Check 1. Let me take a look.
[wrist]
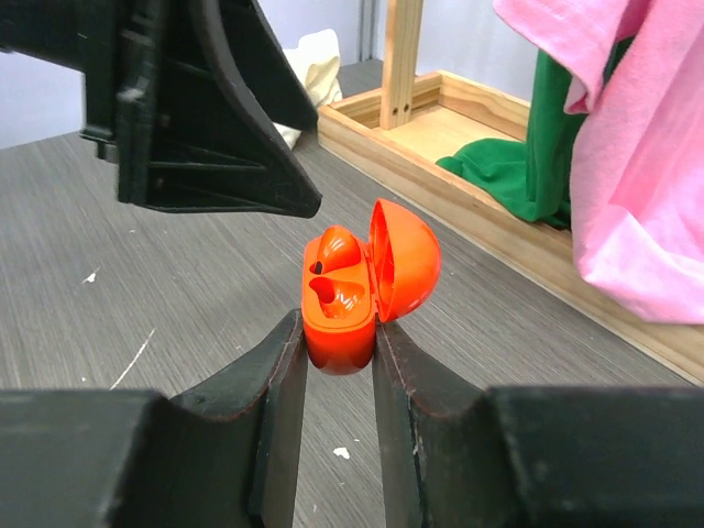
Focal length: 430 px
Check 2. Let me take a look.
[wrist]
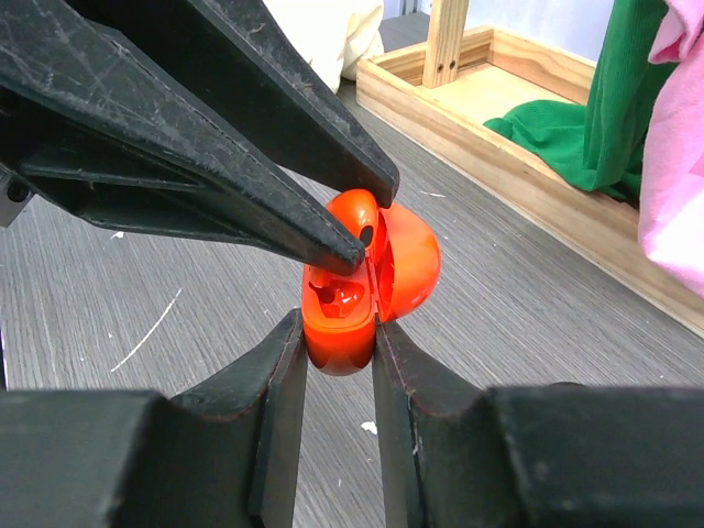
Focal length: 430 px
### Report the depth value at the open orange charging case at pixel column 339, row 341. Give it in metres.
0.113 m

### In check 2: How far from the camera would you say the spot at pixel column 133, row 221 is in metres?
0.113 m

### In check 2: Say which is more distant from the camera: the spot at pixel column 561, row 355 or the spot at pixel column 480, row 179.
the spot at pixel column 480, row 179

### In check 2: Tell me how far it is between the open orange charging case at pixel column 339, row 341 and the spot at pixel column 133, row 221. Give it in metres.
0.063 m

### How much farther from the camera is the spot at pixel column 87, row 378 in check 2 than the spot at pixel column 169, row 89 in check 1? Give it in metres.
0.138 m

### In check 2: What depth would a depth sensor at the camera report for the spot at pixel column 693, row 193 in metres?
0.261 m

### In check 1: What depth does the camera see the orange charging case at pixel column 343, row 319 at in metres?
0.115 m

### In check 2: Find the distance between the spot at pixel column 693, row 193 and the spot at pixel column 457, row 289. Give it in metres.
0.161 m

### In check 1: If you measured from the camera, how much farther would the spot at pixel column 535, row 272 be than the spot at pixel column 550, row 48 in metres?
0.185 m

